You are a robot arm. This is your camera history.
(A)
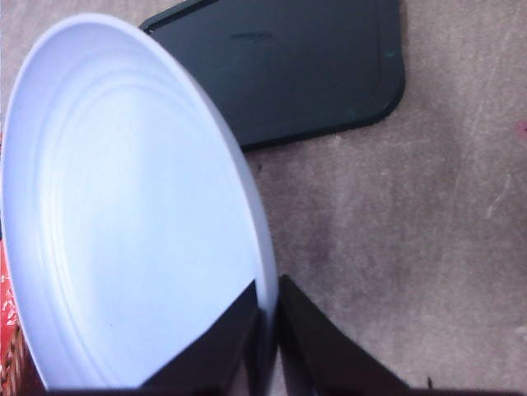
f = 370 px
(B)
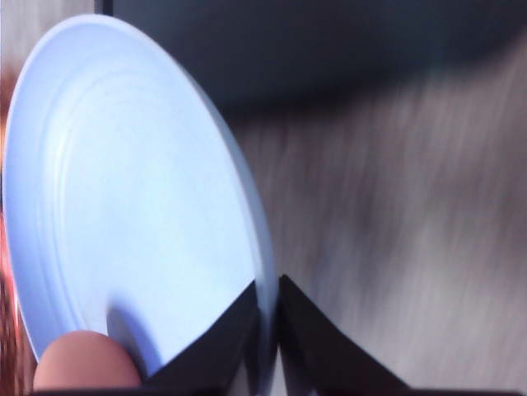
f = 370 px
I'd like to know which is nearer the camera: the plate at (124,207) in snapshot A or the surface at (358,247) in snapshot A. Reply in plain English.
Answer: It's the plate at (124,207) in snapshot A.
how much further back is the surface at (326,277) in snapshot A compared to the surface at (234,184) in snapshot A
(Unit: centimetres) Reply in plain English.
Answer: 12.4 cm, approximately.
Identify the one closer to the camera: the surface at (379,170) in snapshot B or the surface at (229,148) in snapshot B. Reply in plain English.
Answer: Pretty sure it's the surface at (229,148) in snapshot B.
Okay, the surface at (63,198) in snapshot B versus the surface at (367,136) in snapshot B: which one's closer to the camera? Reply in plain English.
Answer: The surface at (367,136) in snapshot B is in front.
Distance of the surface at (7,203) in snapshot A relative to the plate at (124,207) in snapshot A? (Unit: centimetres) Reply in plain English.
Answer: About 8.1 cm, straight-line.
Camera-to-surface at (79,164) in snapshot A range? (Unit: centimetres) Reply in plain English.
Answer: The surface at (79,164) in snapshot A sits about 20.0 cm away.
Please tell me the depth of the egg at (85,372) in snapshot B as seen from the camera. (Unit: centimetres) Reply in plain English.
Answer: It's 16.9 cm away.
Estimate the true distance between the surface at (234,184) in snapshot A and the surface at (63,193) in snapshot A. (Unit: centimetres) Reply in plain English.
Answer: It comes to 15.6 cm.
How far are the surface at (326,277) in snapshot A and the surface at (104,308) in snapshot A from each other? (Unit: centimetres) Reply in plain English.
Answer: That's roughly 12.5 cm.
